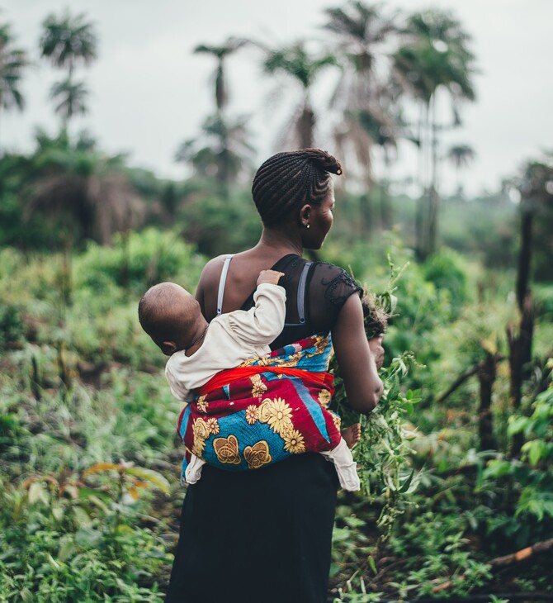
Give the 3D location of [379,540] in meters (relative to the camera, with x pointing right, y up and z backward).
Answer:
(0.53, -1.24, -3.16)

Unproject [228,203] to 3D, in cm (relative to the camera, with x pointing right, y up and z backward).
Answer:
(-161, 327, -2038)

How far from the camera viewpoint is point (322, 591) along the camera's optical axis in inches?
69.5

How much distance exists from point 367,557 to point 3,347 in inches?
185

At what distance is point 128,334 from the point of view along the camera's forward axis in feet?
22.1

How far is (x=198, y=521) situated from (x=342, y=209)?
90.7ft

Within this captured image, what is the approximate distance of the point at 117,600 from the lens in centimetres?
257

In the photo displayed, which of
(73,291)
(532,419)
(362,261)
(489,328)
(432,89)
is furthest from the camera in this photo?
(432,89)

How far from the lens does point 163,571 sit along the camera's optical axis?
292 centimetres

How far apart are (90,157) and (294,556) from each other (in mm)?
15722

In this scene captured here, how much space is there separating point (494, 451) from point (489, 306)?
17.5ft

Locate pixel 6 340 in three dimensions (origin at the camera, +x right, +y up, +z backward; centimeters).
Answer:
(-289, -42, -651)

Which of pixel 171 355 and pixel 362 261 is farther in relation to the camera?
pixel 362 261

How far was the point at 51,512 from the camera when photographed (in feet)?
9.81

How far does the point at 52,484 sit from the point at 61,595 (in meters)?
0.91

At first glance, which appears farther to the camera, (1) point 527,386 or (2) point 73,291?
(2) point 73,291

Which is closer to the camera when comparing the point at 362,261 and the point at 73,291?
the point at 73,291

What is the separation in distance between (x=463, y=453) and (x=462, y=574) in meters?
1.08

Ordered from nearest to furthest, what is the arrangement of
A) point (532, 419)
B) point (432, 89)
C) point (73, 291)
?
point (532, 419) → point (73, 291) → point (432, 89)

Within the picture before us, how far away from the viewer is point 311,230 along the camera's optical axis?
1735 mm

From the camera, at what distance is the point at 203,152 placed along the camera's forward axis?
34.8 m

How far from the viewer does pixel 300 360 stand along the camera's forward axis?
65.6 inches

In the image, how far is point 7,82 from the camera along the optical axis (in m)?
28.2
